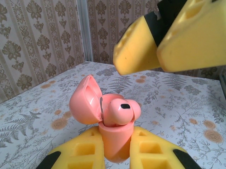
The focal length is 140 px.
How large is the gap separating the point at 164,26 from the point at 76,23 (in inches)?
29.68

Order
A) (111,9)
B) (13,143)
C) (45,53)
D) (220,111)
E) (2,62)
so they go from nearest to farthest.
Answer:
(13,143) < (220,111) < (2,62) < (45,53) < (111,9)

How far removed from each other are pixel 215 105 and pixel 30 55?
731mm

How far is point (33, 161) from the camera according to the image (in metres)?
0.293

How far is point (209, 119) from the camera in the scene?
383mm

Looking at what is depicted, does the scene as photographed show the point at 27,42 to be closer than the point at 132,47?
No

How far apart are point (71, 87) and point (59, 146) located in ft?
1.735

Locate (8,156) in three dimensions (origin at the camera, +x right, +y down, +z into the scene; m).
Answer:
(-0.237, 0.161, 0.305)

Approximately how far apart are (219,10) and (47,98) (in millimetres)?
540

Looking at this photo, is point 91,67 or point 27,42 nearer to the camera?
point 27,42

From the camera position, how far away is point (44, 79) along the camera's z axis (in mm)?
676

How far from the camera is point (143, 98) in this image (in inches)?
19.00

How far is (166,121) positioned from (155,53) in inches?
11.54

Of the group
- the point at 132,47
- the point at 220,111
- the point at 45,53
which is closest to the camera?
the point at 132,47

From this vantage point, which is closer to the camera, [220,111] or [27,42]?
[220,111]

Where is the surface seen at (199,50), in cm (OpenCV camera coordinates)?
(4.4, -1.8, 7.0)

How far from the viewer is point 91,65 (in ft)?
2.634

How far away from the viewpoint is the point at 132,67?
0.420 ft

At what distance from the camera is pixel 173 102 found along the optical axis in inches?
18.00

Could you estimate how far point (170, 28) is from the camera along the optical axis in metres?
0.081

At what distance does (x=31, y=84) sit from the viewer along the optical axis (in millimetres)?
620

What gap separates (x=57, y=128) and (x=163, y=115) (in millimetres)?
303

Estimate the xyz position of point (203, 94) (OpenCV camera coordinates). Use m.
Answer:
(0.321, 0.035, 0.490)
